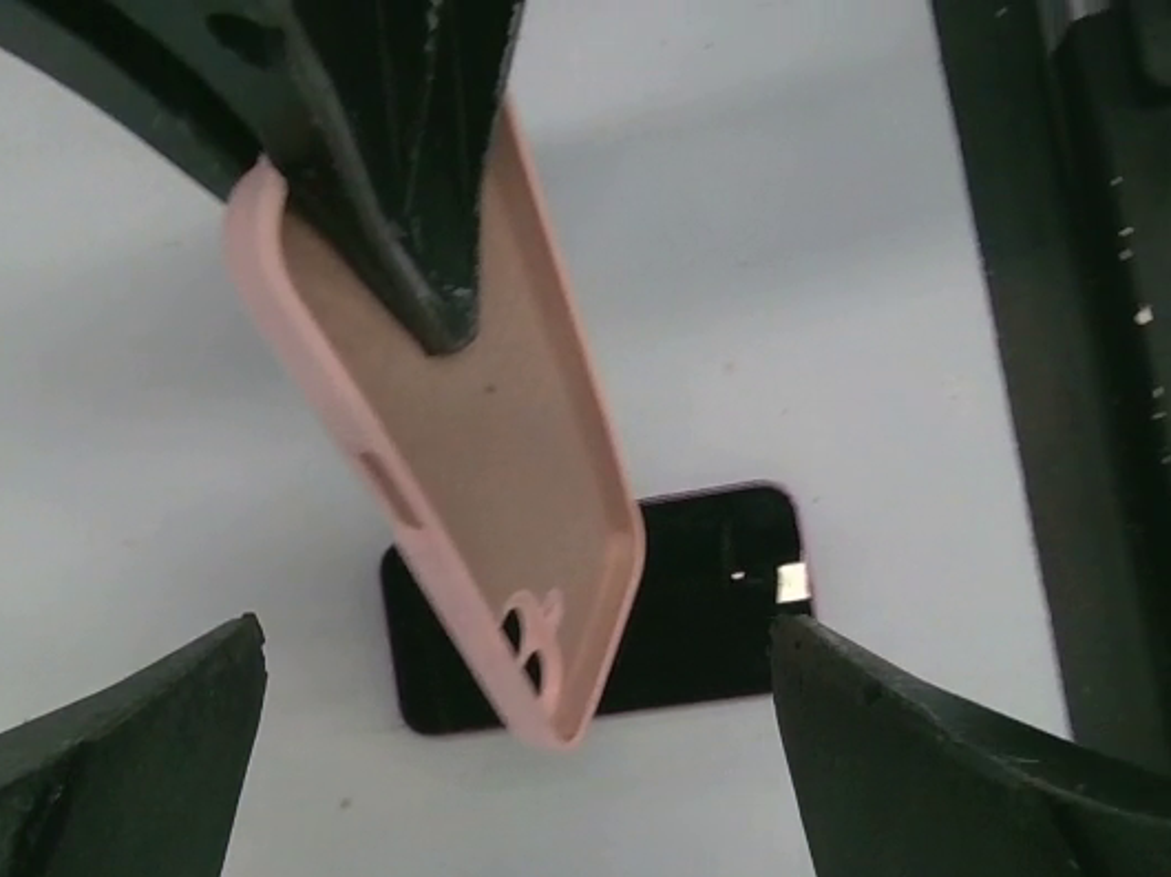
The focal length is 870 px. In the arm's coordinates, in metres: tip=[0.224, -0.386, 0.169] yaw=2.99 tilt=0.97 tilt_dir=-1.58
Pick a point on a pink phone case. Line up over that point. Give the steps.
Pink phone case: pixel (484, 442)
Going straight down, the gripper lands at: (573, 627)
Gap right in the picture: about -0.012 m
Gap up in the picture: about 0.040 m
Picture right, in the arm's axes = (cos(yaw), sin(yaw)) = (cos(2.99), sin(2.99)) = (-0.989, 0.151)
Picture up, in the arm's axes = (-sin(yaw), cos(yaw)) = (-0.151, -0.989)
Move = gap right * picture right + gap up * picture up = -0.012 * (-0.989, 0.151) + 0.040 * (-0.151, -0.989) = (0.006, -0.041) m
New position = tip + move = (0.224, -0.386) + (0.006, -0.041) = (0.230, -0.427) m
Length of the move = sqrt(0.006^2 + (-0.041)^2) = 0.041 m
Lined up to begin with (within 0.02 m)? 0.041 >= 0.02, so no
